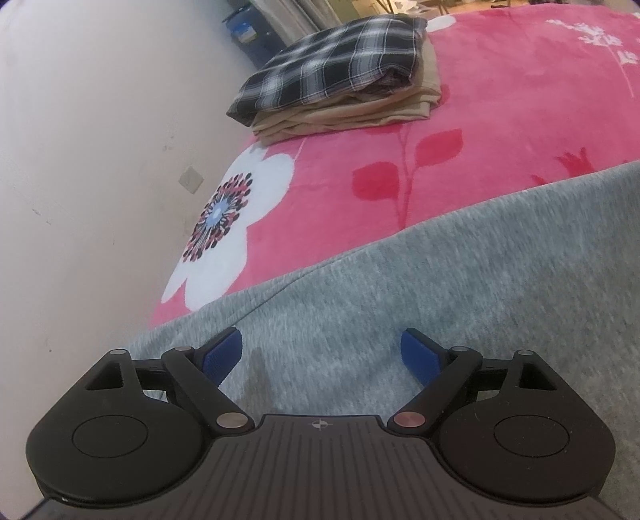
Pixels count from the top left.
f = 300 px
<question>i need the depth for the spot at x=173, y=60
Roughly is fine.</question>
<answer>About 0.90 m</answer>
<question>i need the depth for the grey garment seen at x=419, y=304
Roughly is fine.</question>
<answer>About 0.14 m</answer>
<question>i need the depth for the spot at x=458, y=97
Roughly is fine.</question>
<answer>About 0.25 m</answer>
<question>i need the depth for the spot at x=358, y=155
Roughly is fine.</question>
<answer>About 0.27 m</answer>
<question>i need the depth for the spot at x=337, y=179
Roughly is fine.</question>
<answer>About 0.26 m</answer>
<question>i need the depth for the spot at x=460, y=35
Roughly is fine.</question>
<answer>About 0.31 m</answer>
